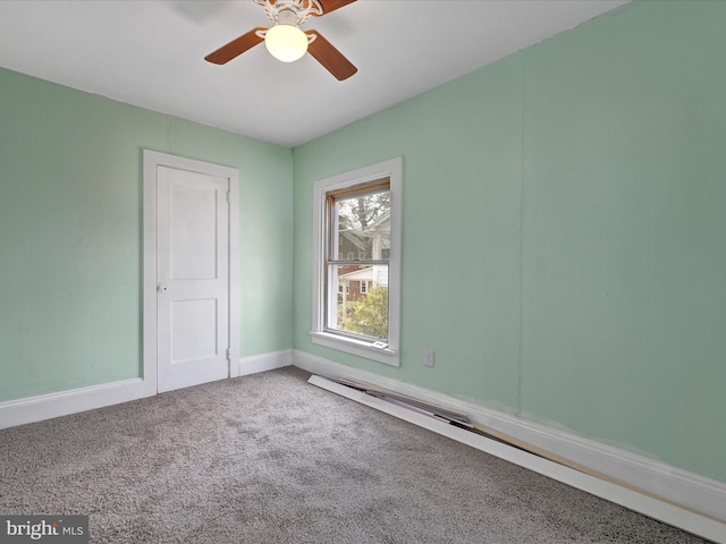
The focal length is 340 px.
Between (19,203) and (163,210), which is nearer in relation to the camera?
(19,203)

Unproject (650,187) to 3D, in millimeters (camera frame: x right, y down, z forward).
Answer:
(1417, -416, 1697)

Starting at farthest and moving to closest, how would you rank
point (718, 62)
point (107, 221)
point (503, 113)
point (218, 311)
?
point (218, 311) > point (107, 221) > point (503, 113) > point (718, 62)

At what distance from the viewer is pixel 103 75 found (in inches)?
95.0

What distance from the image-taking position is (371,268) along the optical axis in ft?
10.5

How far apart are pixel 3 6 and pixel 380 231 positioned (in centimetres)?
260

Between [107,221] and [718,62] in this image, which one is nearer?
[718,62]

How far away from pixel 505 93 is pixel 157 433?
319cm

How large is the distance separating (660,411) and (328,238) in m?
2.84

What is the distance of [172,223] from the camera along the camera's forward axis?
10.1 feet

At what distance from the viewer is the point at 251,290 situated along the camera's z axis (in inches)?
142

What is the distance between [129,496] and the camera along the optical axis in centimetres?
164

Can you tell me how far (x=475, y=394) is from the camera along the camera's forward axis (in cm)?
236

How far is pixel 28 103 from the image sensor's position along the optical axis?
242 cm

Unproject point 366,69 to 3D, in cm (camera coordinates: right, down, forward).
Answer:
(3, -137, 234)

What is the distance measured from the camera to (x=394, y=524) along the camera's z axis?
4.87 ft

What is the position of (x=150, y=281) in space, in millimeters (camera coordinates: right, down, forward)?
(-1815, 82, 2939)

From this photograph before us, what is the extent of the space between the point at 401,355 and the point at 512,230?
130 cm

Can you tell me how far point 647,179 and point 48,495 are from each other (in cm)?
329

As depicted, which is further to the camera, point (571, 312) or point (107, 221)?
point (107, 221)

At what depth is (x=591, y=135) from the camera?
74.1 inches

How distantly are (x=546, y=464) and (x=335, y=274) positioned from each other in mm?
2378

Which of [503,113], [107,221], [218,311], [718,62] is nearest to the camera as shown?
[718,62]
